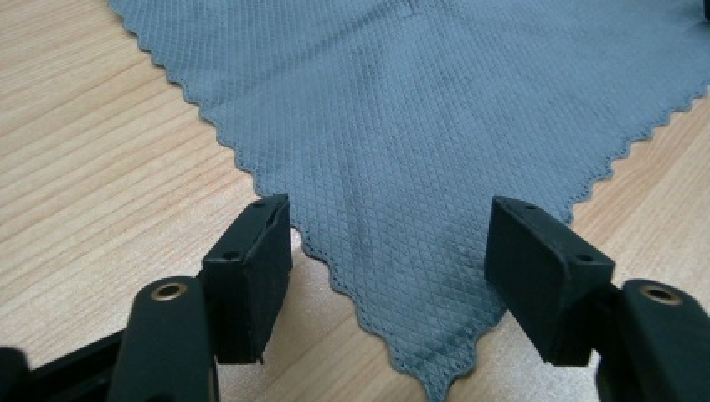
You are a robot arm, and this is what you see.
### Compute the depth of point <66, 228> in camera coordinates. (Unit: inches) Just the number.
4.4

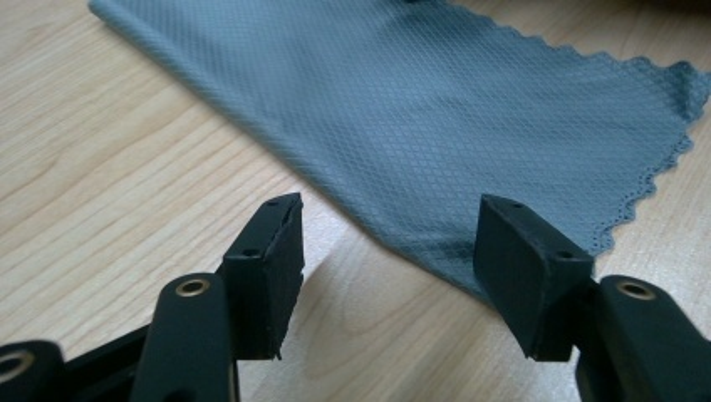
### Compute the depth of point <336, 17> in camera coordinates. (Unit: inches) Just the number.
7.0

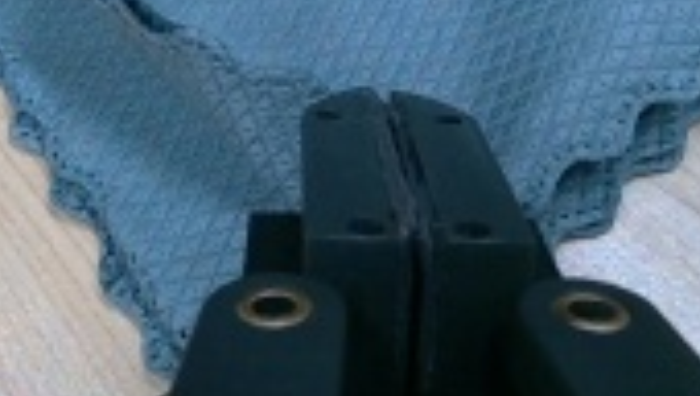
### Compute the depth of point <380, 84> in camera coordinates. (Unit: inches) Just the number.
4.4

